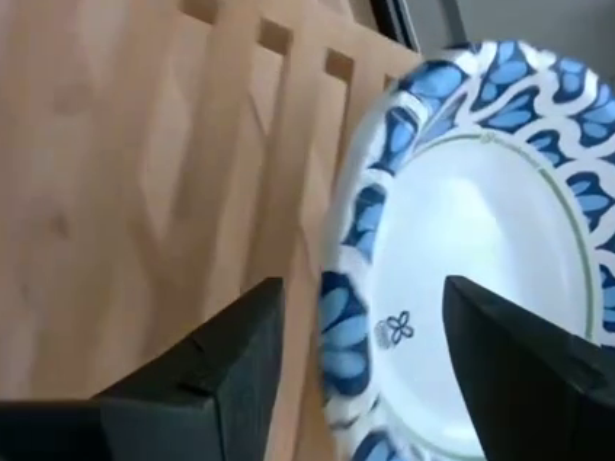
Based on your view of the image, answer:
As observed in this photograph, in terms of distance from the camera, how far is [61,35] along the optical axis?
0.295 meters

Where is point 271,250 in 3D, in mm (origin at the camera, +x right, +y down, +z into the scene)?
(-26, 14, 341)

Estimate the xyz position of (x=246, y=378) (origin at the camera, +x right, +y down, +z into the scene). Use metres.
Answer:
(-0.009, 0.023, 0.074)

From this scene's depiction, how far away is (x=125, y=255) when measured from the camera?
0.303 m

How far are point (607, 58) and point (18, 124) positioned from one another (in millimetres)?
2451

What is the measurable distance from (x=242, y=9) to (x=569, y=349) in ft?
1.148

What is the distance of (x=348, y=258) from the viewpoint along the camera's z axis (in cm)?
12.8

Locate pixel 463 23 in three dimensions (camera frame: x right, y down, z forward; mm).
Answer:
(552, -734, 1653)

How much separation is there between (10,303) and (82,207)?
65mm

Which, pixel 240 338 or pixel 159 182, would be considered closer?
pixel 240 338

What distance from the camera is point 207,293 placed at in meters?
0.319

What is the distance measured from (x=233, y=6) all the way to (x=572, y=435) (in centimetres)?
35.9

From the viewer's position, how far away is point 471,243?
0.624 feet

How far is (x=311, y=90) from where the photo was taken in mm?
374

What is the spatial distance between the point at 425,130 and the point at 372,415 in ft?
0.286

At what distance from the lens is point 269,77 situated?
0.358 m

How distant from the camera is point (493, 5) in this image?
1.740 m

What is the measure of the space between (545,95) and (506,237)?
5.9 cm

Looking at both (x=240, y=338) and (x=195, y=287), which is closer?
(x=240, y=338)

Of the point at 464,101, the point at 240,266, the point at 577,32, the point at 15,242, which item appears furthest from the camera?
the point at 577,32

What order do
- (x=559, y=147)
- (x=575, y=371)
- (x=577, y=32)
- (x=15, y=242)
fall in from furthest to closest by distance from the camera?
(x=577, y=32)
(x=15, y=242)
(x=559, y=147)
(x=575, y=371)

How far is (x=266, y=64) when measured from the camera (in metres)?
0.359

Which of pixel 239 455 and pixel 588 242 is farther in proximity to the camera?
pixel 588 242
